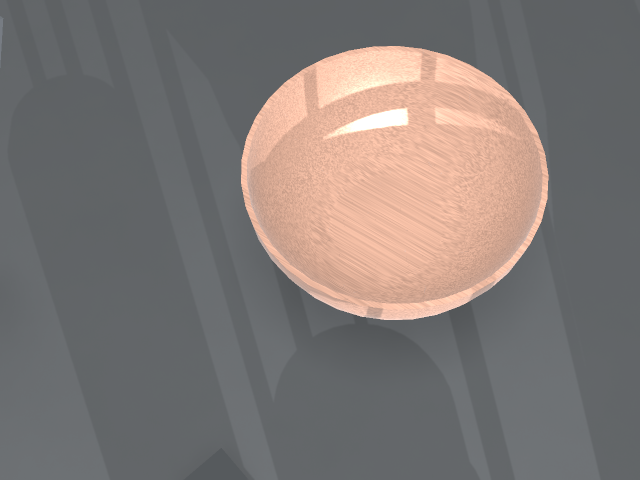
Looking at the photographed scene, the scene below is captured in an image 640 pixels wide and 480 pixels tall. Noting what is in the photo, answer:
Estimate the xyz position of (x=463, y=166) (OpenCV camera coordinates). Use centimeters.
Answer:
(8.3, -4.3, 55.5)

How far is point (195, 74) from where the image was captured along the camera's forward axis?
1.988ft

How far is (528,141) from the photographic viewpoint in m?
0.51

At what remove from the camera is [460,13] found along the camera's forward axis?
0.63 meters

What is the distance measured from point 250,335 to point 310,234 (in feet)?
0.22

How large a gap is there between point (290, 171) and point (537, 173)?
13.8 cm

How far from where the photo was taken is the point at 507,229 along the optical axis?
1.707 ft

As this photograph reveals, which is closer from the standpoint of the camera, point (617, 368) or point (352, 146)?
point (617, 368)

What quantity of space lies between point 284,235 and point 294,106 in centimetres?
7.3

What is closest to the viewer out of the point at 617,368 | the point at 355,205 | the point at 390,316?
the point at 390,316

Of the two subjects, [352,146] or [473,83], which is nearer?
[473,83]

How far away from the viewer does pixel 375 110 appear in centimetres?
56.0

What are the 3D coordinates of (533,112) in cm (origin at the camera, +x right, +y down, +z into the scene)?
(13.2, -7.9, 59.1)

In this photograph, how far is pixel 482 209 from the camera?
54.3 centimetres

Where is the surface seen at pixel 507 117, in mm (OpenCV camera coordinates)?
(103, -67, 523)

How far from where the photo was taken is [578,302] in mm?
533

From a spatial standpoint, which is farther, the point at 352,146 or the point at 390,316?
the point at 352,146

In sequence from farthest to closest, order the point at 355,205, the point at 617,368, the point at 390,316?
the point at 355,205
the point at 617,368
the point at 390,316

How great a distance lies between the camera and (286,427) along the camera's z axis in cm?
50.1

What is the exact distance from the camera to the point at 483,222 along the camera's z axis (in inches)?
21.22

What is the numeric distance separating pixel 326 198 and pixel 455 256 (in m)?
0.08

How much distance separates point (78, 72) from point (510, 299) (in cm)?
30.4
